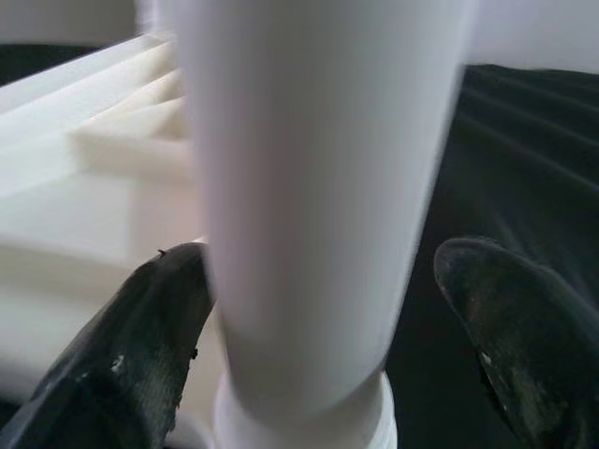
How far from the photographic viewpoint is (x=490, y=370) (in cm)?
7.7

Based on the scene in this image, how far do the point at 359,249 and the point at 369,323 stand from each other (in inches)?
0.78

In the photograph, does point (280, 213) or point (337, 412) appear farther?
point (337, 412)

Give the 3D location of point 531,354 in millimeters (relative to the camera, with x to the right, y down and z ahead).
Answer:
(41, 24, 66)

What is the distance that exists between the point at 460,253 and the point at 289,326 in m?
0.048

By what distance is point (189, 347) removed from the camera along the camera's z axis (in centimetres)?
7.4

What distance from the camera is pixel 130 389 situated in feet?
0.196

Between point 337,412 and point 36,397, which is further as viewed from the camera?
point 337,412

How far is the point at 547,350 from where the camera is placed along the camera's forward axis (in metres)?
0.063

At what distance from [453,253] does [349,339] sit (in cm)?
3.9

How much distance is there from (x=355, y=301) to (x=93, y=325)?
0.045 metres

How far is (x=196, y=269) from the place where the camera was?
75mm

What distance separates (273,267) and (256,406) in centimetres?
3.7

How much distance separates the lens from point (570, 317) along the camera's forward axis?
6.2 centimetres

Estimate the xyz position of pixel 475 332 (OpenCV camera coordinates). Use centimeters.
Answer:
(3.9, 2.5, 8.3)

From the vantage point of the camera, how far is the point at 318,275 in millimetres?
61

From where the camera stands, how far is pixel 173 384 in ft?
0.231

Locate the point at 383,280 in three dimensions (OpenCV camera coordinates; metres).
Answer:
(0.016, 0.012, 0.074)

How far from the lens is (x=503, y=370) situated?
73 mm
